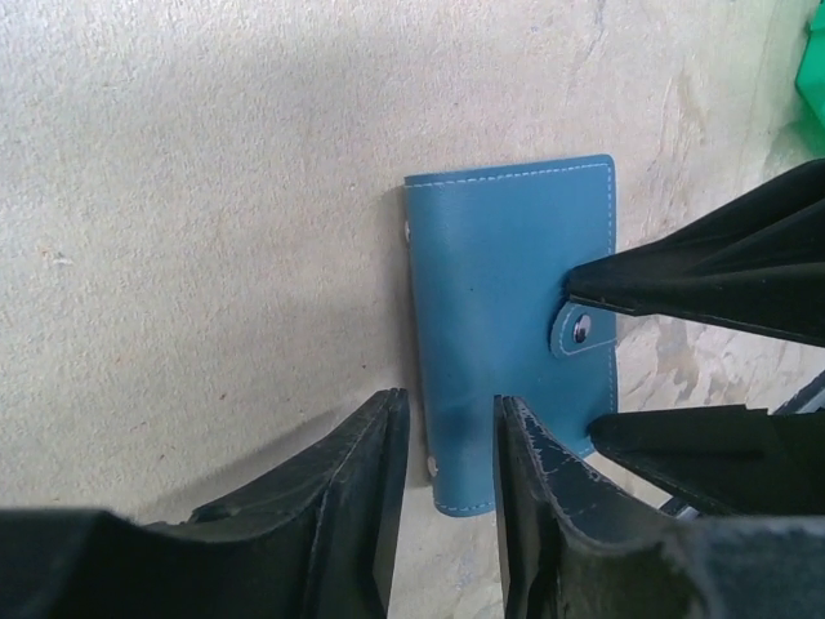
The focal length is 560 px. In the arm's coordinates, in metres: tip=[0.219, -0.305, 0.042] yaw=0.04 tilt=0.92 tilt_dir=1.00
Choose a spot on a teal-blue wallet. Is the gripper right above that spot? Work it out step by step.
Teal-blue wallet: pixel (513, 222)
Spot straight below the gripper: (390, 379)
Offset right in the image ≈ 0.026 m
Offset up in the image ≈ 0.048 m
Image right, in the arm's axes = (cos(yaw), sin(yaw)) = (cos(0.04), sin(0.04)) = (0.999, 0.040)
Image up, in the arm's axes = (-sin(yaw), cos(yaw)) = (-0.040, 0.999)
Move = offset right * image right + offset up * image up = 0.026 * (0.999, 0.040) + 0.048 * (-0.040, 0.999) = (0.024, 0.049) m
Goal = tip + move = (0.219, -0.305) + (0.024, 0.049) = (0.243, -0.256) m
Length of the move = sqrt(0.024^2 + 0.049^2) = 0.055 m
Lined up (within 0.02 m)? 0.055 >= 0.02, so no
